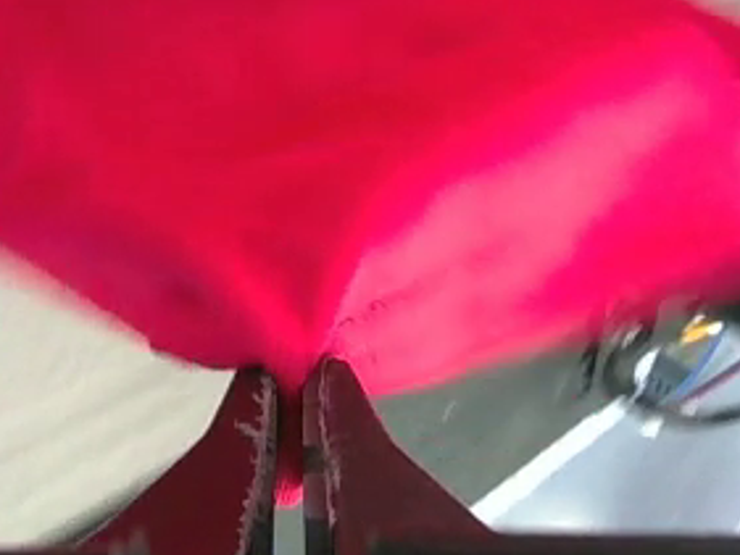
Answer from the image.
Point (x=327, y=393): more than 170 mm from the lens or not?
Nope

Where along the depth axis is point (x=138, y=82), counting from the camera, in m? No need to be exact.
~0.20 m

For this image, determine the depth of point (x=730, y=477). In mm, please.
~775 mm

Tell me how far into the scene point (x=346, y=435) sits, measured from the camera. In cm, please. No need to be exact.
~10 cm

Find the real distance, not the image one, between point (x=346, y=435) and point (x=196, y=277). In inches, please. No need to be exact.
~2 in

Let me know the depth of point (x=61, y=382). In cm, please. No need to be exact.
~26 cm

